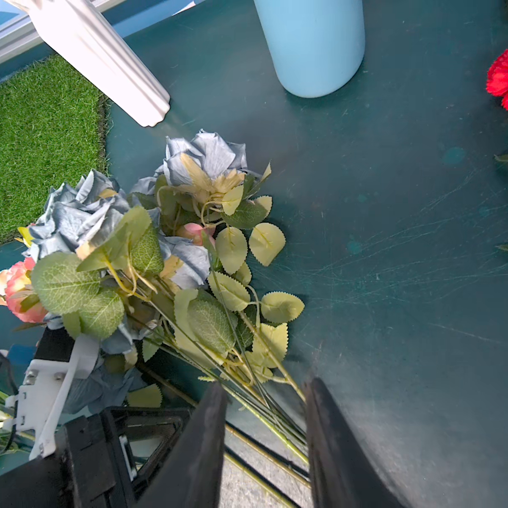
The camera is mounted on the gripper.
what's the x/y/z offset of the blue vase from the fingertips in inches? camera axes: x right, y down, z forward (1.9, -8.7, 6.0)
